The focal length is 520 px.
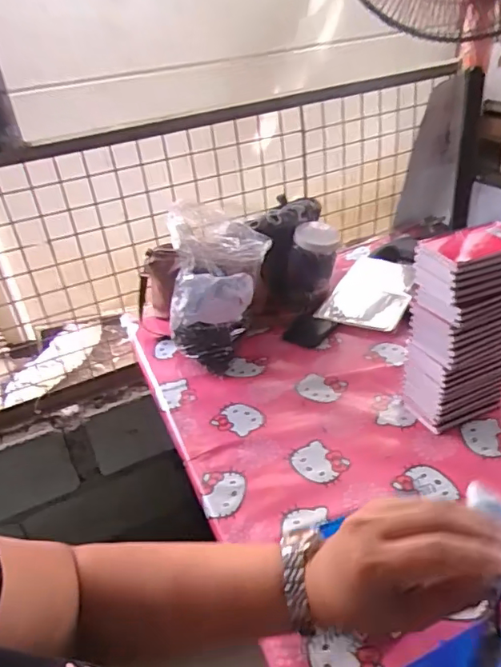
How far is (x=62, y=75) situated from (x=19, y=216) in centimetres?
130.3

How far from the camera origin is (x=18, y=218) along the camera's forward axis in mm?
982

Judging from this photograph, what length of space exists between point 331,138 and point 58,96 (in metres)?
1.326

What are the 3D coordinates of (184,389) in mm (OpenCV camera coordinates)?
(-118, 101, 920)

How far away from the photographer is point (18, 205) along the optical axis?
96.8 cm

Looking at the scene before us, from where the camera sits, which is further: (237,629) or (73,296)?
(73,296)

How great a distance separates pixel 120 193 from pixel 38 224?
0.169 m

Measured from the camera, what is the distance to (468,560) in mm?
271

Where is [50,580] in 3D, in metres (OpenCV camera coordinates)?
(-0.142, 0.176, 0.367)

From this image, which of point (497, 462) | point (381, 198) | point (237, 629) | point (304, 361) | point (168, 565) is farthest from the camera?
point (381, 198)

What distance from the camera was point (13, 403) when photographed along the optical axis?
1.154 meters

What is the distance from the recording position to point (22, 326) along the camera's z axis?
1085mm

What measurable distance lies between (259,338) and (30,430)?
0.572 m

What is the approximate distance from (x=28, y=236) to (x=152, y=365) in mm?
346

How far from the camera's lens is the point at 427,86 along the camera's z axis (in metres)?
1.262

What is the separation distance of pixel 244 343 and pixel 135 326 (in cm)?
26.9

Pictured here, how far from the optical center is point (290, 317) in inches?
41.66

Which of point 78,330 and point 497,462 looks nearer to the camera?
point 497,462

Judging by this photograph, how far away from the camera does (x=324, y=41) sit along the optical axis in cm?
242.5

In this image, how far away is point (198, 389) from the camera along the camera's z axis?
0.921 meters

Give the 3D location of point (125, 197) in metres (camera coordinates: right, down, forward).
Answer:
(-0.254, -0.277, 1.047)

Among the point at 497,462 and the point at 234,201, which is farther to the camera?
the point at 234,201

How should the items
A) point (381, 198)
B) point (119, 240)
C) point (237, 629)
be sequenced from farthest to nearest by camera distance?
point (381, 198) → point (119, 240) → point (237, 629)
